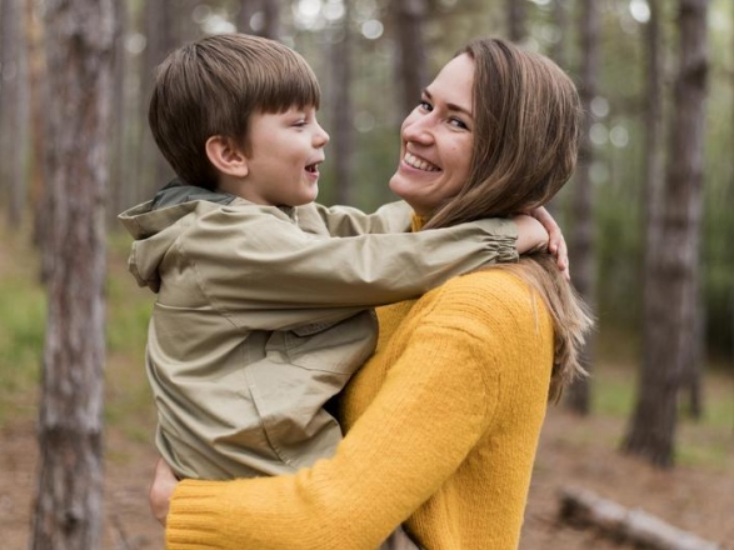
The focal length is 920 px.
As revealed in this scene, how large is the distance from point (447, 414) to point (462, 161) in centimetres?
58

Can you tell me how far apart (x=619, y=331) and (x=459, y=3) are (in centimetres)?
908

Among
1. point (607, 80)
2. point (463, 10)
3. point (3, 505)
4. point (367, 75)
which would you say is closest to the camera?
point (3, 505)

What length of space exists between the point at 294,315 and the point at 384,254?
0.69 ft

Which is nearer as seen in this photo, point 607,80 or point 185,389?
point 185,389

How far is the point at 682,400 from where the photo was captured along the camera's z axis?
16261 millimetres

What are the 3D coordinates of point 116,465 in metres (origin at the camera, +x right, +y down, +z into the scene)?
(-1.95, 1.48, 7.11)

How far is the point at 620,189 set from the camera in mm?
23906

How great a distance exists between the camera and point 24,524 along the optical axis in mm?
5626

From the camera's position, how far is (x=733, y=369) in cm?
2147

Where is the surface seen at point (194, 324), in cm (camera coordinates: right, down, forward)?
(-34, 10, 179)

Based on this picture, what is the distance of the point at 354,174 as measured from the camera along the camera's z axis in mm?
24529

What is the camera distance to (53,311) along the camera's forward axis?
3.86 metres

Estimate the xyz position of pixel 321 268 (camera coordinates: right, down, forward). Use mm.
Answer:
(-83, -13, 1695)

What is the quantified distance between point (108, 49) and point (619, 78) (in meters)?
22.5

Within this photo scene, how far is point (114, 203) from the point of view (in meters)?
21.7

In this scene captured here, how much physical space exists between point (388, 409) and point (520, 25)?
11.4 meters

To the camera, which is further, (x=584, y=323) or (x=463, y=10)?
(x=463, y=10)

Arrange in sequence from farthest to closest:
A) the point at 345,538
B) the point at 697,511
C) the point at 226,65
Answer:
the point at 697,511 → the point at 226,65 → the point at 345,538

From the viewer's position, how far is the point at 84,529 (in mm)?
3961

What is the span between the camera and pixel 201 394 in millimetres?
1732

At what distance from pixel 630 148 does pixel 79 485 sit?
22.2m

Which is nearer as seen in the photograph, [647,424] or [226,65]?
[226,65]
